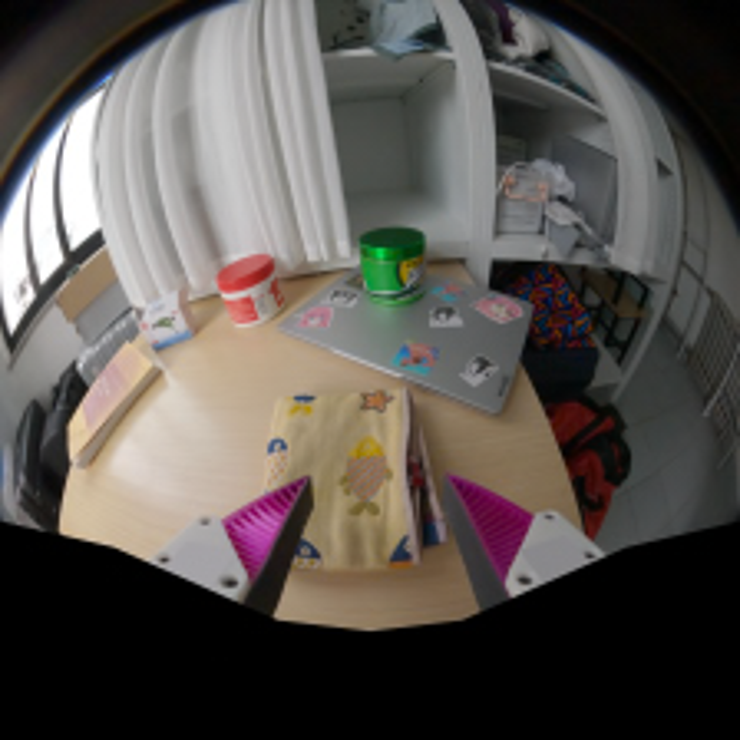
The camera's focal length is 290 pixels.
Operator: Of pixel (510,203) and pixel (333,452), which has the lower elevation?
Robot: pixel (333,452)
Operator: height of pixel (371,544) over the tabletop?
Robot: 2.1 centimetres
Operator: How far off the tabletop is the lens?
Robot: 23.8 centimetres
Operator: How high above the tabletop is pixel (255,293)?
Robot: 5.6 centimetres
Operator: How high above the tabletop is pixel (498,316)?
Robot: 1.8 centimetres
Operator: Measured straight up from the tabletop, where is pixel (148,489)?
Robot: 0.0 centimetres
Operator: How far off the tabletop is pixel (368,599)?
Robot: 0.0 centimetres
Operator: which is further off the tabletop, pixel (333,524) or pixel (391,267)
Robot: pixel (391,267)
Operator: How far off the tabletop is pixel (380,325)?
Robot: 1.8 centimetres
